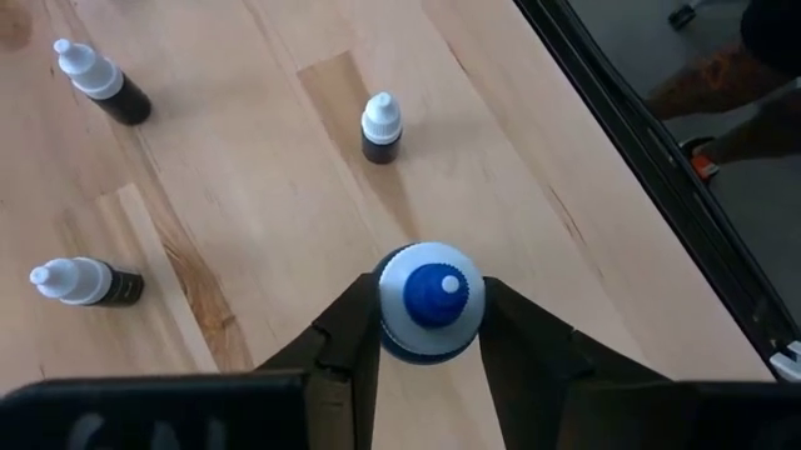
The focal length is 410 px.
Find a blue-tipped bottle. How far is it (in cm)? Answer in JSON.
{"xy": [429, 276], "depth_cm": 8.6}
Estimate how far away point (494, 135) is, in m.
0.21
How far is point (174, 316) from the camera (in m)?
0.18
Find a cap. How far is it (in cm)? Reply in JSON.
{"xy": [382, 126], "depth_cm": 16.9}
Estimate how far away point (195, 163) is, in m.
0.20
